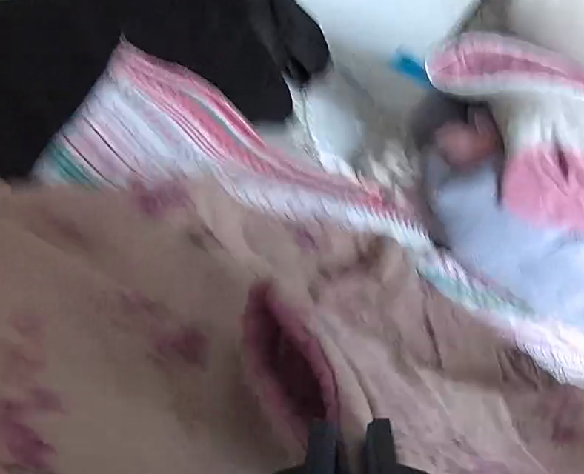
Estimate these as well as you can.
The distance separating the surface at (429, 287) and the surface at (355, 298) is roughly 3.4in.
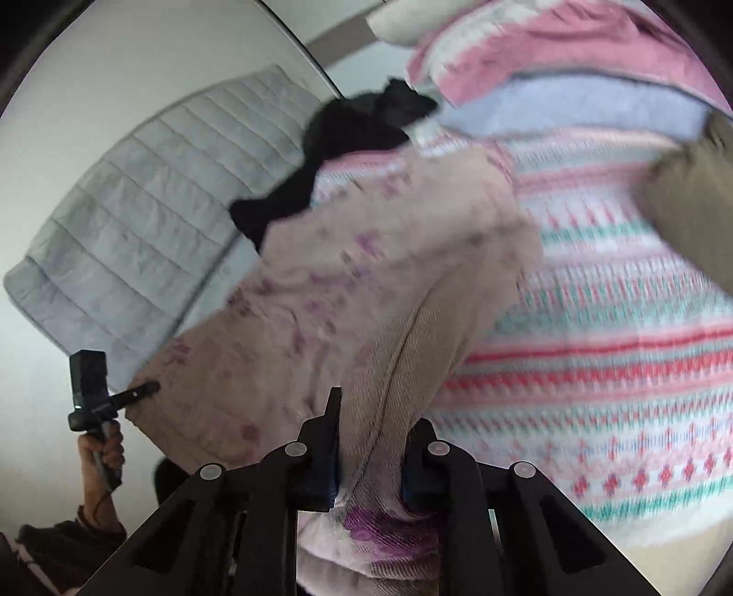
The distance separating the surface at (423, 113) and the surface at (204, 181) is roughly 31.3in.
